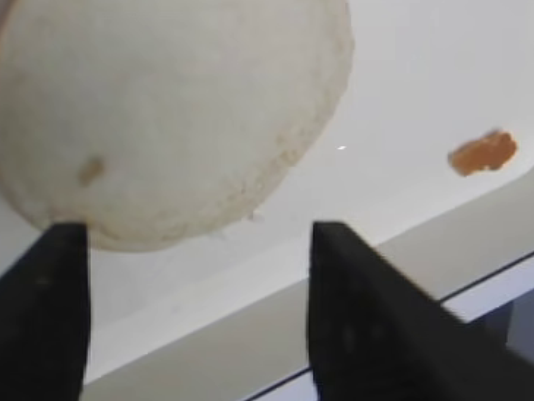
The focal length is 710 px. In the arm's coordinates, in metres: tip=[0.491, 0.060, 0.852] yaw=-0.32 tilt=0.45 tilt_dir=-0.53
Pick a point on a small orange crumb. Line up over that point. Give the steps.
Small orange crumb: at (483, 154)
Spot straight below the gripper: (99, 137)
Offset right in the picture ~ 0.137 m
Offset up in the picture ~ -0.044 m
Picture right, in the arm's axes = (cos(yaw), sin(yaw)) = (cos(-0.32), sin(-0.32)) = (0.949, -0.315)
Picture up, in the arm's axes = (-sin(yaw), cos(yaw)) = (0.315, 0.949)
Move = offset right * picture right + offset up * picture up = 0.137 * (0.949, -0.315) + (-0.044) * (0.315, 0.949) = (0.116, -0.085) m
Target = tip + move = (0.491, 0.060) + (0.116, -0.085) = (0.607, -0.025) m
Distance to move = sqrt(0.116**2 + (-0.085)**2) = 0.144 m
Lined up before the move (within 0.02 m)? 0.144 >= 0.02, so no
